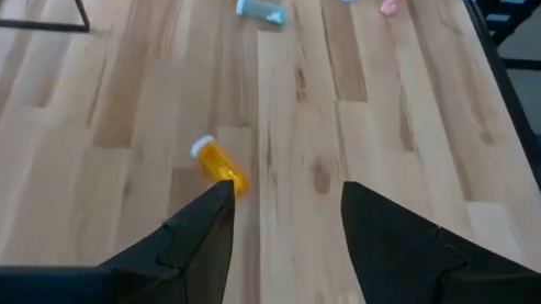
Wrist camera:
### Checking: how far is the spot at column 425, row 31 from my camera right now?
around 19.1 inches

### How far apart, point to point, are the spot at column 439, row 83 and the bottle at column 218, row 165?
around 11.7 inches

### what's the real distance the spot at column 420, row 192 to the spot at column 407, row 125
around 3.2 inches

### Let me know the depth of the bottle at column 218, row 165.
around 13.6 inches

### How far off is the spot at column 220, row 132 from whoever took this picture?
around 14.7 inches

